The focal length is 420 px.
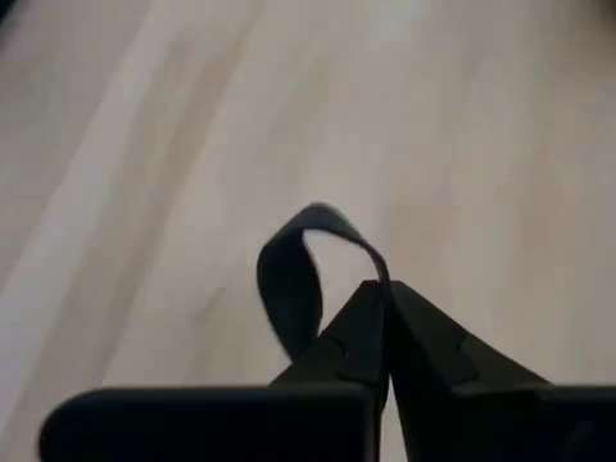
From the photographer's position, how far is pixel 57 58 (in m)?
0.19

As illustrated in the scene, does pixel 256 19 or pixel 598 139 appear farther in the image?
pixel 598 139

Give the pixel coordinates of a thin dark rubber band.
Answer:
(291, 277)

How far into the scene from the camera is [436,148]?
235 mm

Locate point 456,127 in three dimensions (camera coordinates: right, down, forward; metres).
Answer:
(0.089, -0.062, 0.242)

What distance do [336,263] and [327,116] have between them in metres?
0.08

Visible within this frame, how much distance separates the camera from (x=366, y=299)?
9.1 centimetres

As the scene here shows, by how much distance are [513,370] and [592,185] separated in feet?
0.87

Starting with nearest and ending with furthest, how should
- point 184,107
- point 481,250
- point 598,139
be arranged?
point 184,107 → point 481,250 → point 598,139

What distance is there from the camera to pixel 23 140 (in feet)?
0.60

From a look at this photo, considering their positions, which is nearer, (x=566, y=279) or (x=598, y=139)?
(x=566, y=279)

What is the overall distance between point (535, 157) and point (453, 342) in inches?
9.10

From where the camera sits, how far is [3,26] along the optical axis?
190 millimetres

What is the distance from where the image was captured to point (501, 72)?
259mm

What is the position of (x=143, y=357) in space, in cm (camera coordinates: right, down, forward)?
(-6.7, 5.2, 17.7)

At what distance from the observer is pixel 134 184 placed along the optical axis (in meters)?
0.19

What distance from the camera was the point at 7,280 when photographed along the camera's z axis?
0.562 feet

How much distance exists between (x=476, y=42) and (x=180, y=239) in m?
0.22
